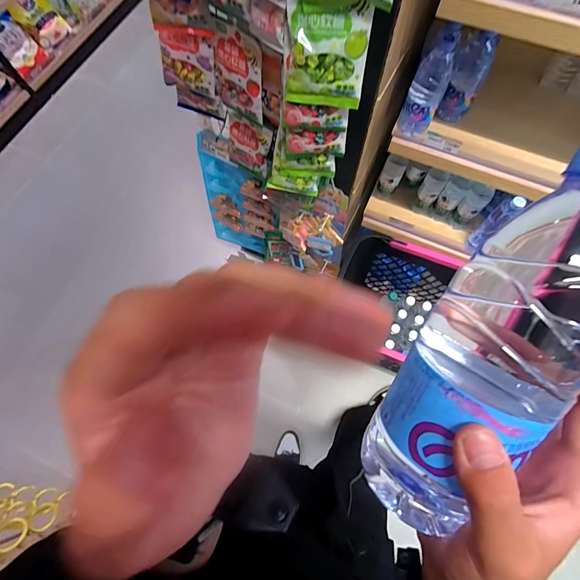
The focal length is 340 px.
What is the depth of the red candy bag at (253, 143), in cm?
92.4
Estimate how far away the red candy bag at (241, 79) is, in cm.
71.3
